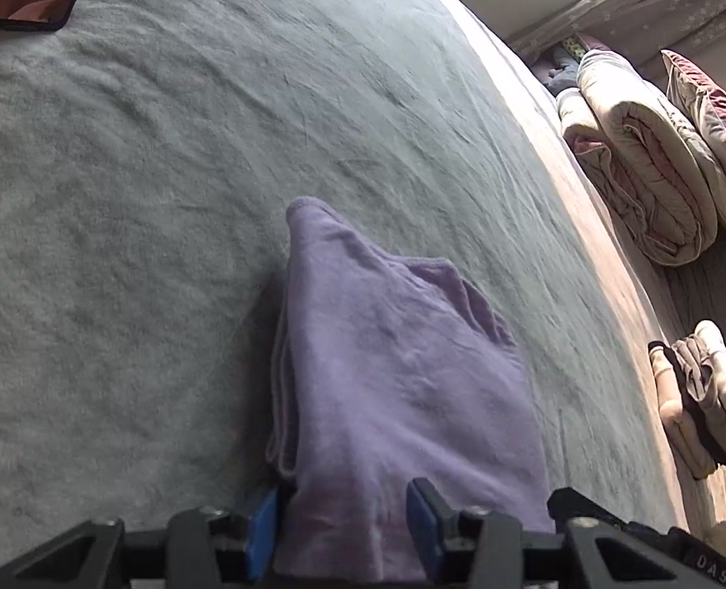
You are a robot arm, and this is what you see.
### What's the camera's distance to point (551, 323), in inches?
Looks like 16.8 in.

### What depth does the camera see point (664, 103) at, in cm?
123.3 cm from the camera.

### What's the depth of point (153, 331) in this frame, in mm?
160 mm or so.

